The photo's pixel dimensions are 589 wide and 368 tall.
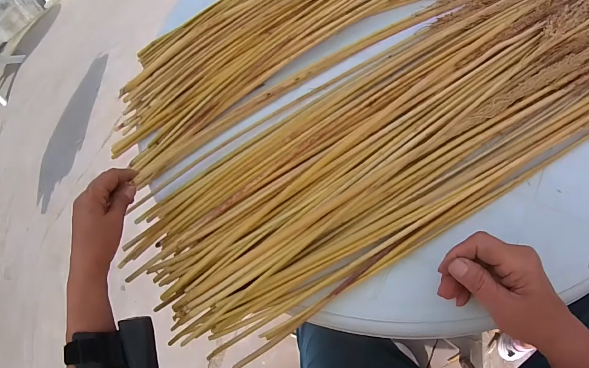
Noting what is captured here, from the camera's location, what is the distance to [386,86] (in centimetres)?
38.5

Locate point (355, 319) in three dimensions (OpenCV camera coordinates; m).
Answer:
(0.053, 0.125, 0.323)

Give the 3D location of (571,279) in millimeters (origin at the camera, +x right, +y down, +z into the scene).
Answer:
(250, 89, 264)

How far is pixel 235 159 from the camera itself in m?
0.425

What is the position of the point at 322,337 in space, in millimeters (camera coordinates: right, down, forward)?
(37, 240, 549)

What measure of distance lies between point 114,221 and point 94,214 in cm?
2.4

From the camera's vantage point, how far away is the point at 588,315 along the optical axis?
0.396 metres

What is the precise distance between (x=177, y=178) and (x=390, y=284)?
0.954 ft

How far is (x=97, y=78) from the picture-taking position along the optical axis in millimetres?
1857

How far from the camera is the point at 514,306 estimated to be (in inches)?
9.04

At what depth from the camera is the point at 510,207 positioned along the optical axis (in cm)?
31.0

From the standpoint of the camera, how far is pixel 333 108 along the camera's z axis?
1.322 ft

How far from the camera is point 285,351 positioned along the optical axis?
100.4 cm

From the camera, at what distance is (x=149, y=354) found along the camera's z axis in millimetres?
315
